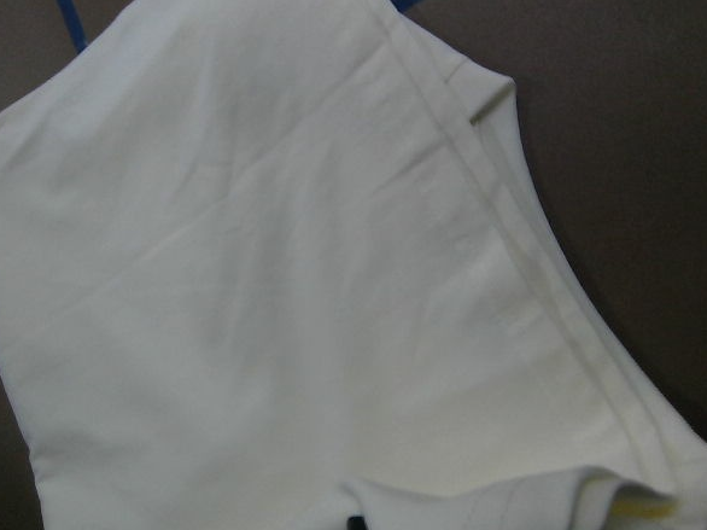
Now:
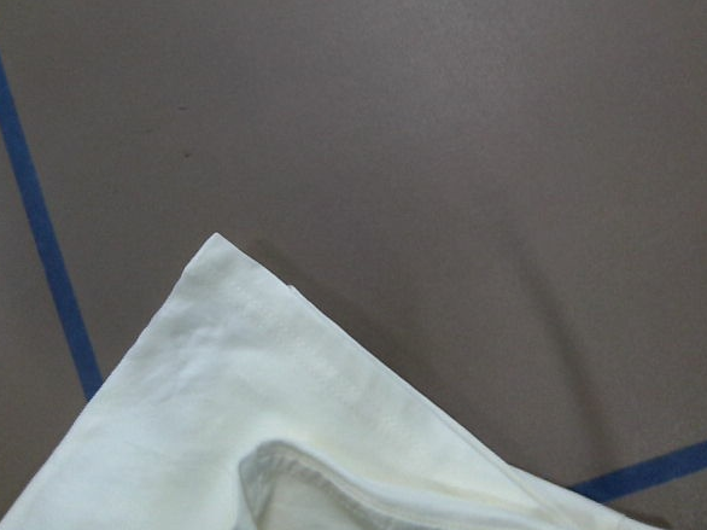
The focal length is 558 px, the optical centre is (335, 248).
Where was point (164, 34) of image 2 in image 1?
out of view
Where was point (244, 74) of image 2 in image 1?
out of view
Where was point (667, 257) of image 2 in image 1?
out of view
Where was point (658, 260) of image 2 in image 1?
out of view
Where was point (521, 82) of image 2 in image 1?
out of view
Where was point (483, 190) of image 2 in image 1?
out of view
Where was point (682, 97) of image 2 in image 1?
out of view
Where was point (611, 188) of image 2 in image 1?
out of view
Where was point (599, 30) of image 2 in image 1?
out of view
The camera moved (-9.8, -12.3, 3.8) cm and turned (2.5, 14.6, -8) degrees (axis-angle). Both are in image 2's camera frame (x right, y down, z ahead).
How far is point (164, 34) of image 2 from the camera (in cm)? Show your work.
Same point in image 1: out of view, so can't triangulate
Depth by eye ≈ 24.9 cm
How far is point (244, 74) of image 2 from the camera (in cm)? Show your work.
Same point in image 1: out of view, so can't triangulate
Depth by eye ≈ 24.3 cm
